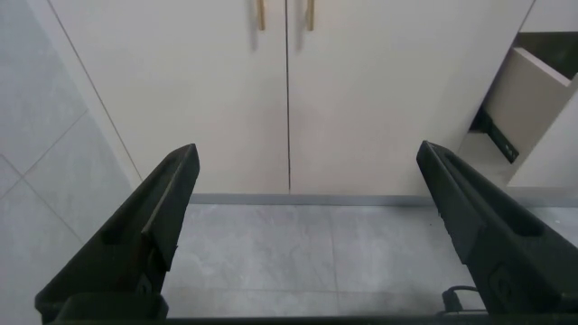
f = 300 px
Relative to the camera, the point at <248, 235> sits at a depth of 902 millimeters.
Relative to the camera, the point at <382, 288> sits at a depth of 774 millimeters.
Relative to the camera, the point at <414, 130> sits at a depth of 689 millimeters.
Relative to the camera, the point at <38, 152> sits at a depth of 539 millimeters.
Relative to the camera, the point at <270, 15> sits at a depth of 520 millimeters.
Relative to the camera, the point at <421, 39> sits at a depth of 541 millimeters.
